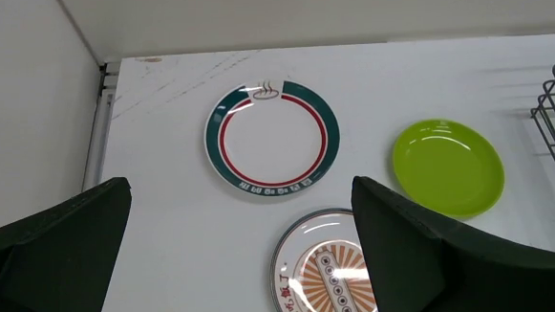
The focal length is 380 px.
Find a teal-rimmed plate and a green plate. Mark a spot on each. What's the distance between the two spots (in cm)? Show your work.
Teal-rimmed plate: pixel (271, 131), depth ≈ 58.0 cm
Green plate: pixel (447, 167), depth ≈ 53.3 cm
Difference in the image plane ≈ 25.6 cm
Depth difference = 58.0 − 53.3 = 4.7 cm
Total distance = √(difference in the image plane² + depth difference²) = √(25.6² + 4.7²) = 26.0 cm
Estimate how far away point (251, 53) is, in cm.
65.7
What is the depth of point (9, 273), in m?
0.078
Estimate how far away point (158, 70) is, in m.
0.648
